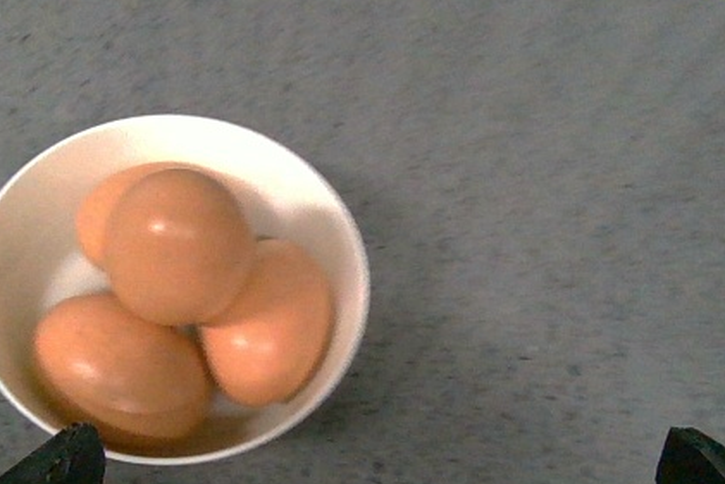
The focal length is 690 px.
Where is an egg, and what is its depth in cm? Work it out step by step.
Location: (266, 345)
Edge pixels: (227, 393), (316, 264)
Size in pixels = sqrt((316 - 227)^2 + (393 - 264)^2) = 157 px
True size ≈ 5.2 cm
Distance from the camera = focal length * true size / size in pixels = 690 * 5.2 / 157 = 22.9 cm
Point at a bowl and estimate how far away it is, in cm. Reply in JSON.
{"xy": [24, 262], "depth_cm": 21.9}
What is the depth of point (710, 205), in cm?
32.8
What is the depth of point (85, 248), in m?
0.233
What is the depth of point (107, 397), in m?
0.193
